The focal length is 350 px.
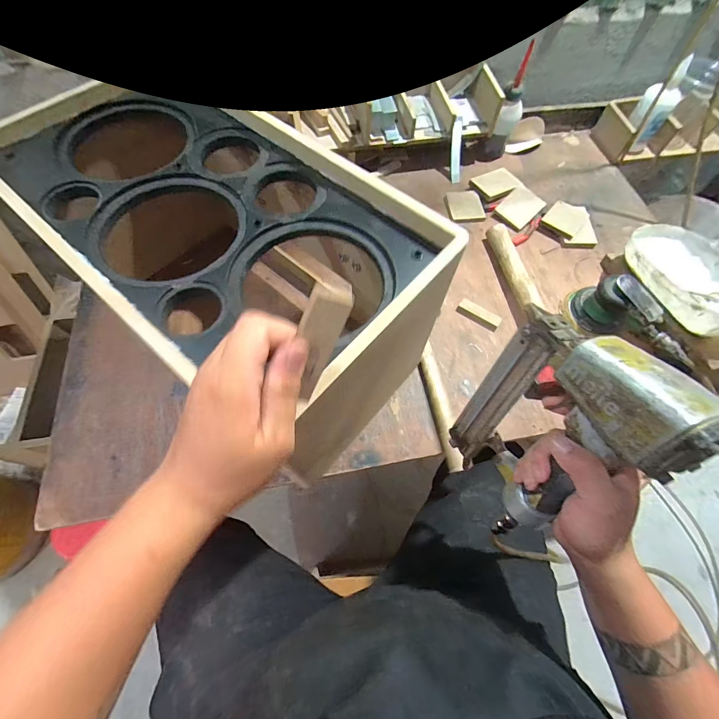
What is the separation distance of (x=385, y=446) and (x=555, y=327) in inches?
12.73

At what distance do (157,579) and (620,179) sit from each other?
3.472ft

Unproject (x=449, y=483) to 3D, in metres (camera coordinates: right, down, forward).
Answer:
(0.152, 0.209, 0.587)

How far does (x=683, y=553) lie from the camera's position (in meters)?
0.94

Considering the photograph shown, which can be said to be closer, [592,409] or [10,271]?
[592,409]

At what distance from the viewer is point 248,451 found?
0.21m

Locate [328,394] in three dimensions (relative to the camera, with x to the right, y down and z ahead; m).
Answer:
(-0.027, 0.031, 0.309)

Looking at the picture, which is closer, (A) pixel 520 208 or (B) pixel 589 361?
(B) pixel 589 361

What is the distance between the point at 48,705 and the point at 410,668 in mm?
233

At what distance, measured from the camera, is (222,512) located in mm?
216

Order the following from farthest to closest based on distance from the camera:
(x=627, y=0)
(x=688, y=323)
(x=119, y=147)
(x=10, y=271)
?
(x=10, y=271) > (x=627, y=0) > (x=688, y=323) > (x=119, y=147)

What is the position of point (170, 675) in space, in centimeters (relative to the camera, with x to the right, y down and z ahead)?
(-22.7, 38.0, 41.8)

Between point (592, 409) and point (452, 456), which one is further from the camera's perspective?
point (452, 456)

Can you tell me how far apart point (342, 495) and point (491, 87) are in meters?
1.02

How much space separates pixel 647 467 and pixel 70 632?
1.191 feet

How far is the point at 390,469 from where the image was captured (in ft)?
3.39

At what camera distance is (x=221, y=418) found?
201 mm

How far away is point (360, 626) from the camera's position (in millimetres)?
329

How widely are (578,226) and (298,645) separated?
0.83 metres

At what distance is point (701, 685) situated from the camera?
10.54 inches

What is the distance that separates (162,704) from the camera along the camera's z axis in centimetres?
41.0

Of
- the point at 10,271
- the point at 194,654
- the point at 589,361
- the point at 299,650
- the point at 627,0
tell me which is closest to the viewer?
the point at 589,361

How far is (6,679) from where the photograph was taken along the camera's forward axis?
6.83 inches
